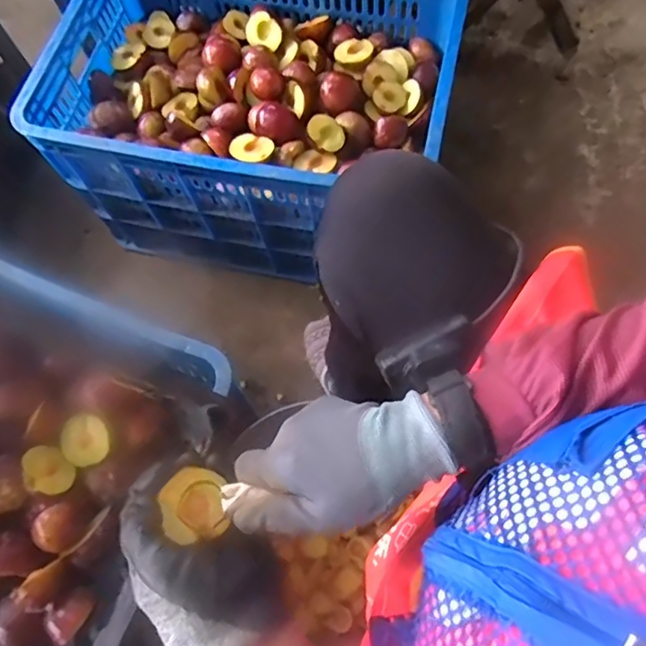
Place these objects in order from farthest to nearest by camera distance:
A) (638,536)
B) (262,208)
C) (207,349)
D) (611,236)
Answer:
1. (611,236)
2. (262,208)
3. (207,349)
4. (638,536)

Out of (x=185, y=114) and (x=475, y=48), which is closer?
(x=185, y=114)

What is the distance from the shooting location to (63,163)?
76.9cm

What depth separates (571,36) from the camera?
1069 mm

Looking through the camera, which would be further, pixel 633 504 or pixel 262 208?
pixel 262 208

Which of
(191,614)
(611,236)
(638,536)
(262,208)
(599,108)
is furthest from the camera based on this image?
(599,108)

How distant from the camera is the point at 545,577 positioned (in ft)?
0.752

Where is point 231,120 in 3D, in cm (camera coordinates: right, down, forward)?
(-12.9, -28.7, 79.3)

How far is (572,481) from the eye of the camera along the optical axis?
26.1 centimetres

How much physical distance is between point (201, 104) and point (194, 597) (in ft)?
2.278

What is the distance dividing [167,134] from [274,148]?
17.8 cm

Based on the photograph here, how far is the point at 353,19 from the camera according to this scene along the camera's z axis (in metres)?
0.854

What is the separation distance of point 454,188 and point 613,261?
603 mm

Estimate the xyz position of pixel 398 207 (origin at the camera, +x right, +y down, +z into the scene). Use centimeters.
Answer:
(6.1, -9.2, 44.3)

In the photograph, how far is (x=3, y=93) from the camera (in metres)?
0.945

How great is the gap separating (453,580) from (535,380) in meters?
0.122

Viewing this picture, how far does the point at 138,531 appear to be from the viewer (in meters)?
0.331

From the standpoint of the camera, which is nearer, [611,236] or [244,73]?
[244,73]

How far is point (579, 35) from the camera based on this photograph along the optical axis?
1075mm

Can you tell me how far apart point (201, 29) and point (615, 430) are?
34.98 inches

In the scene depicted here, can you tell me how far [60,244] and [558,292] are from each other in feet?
2.927

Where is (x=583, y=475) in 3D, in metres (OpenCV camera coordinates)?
(0.121, 0.071, 0.259)

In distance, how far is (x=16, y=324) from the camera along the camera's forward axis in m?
0.596
